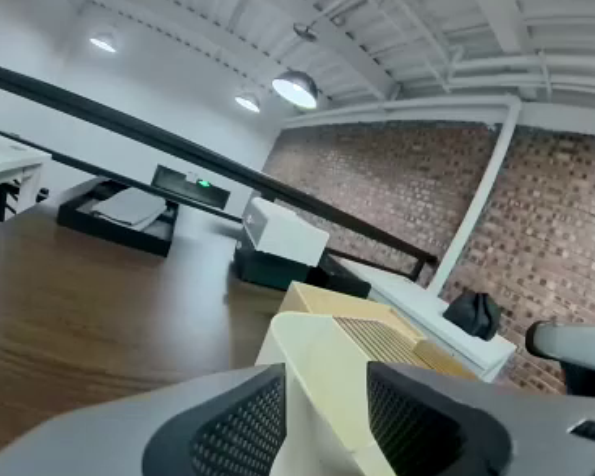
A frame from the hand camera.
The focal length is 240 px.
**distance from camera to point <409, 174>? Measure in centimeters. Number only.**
247.9

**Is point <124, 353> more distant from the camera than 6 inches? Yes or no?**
yes

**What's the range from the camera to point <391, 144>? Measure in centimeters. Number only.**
283.1

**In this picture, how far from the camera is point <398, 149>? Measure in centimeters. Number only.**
272.1

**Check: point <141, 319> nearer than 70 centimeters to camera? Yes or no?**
yes

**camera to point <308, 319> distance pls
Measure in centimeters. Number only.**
18.0

